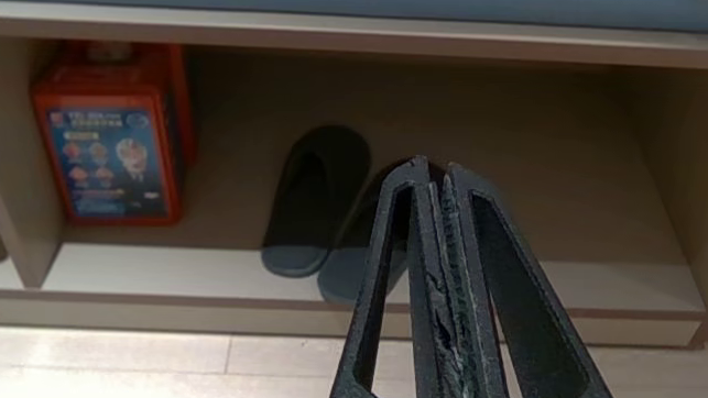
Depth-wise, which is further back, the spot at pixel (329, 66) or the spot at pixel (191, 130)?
the spot at pixel (329, 66)
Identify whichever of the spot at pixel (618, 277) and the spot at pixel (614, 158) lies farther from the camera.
the spot at pixel (614, 158)
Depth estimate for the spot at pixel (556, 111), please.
approx. 110.1 cm
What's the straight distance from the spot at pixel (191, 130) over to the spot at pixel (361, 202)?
approx. 25.0 cm
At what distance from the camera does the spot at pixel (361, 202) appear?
approx. 93.4 cm
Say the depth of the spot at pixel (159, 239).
approx. 89.5 cm
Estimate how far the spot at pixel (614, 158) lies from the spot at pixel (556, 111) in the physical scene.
approx. 12.7 cm
